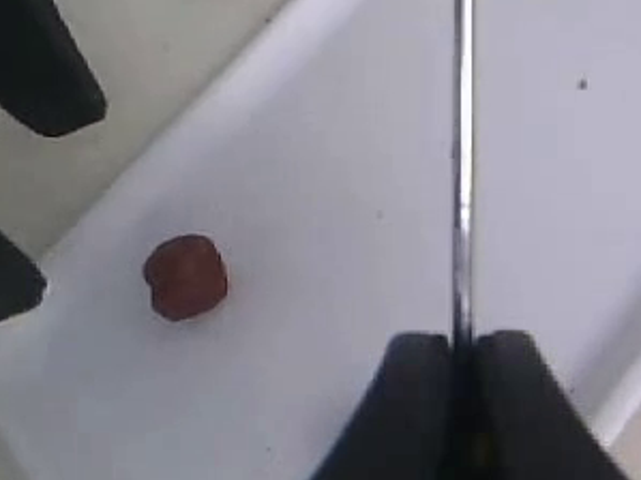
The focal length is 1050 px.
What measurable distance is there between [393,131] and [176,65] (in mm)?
110

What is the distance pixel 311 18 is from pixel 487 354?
28.1cm

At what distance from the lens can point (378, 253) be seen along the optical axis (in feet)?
1.022

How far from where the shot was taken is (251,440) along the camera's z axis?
0.300 metres

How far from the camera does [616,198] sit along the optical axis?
0.928ft

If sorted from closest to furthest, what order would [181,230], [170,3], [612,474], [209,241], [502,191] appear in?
[612,474]
[502,191]
[209,241]
[181,230]
[170,3]

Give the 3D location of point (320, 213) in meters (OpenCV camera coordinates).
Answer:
(0.000, -0.008, 0.330)

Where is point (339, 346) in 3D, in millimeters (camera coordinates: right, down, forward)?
(6, 29, 301)

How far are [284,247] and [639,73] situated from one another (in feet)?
0.393

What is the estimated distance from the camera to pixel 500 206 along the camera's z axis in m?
0.299

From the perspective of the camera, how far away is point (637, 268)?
0.270m

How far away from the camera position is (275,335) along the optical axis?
0.315 metres

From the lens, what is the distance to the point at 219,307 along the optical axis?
330 millimetres

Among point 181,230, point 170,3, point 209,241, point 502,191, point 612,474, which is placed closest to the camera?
point 612,474

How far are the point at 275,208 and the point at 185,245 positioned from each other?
3.2 cm

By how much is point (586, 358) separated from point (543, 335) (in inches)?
0.54

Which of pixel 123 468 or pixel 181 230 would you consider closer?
pixel 123 468

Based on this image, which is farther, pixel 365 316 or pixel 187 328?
pixel 187 328

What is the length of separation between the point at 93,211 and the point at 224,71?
0.065m

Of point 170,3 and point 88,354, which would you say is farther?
point 170,3

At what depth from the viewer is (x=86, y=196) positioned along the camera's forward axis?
1.278 ft

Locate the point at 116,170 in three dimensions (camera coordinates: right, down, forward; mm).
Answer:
(-72, -25, 390)

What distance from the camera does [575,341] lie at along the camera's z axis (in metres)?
0.268
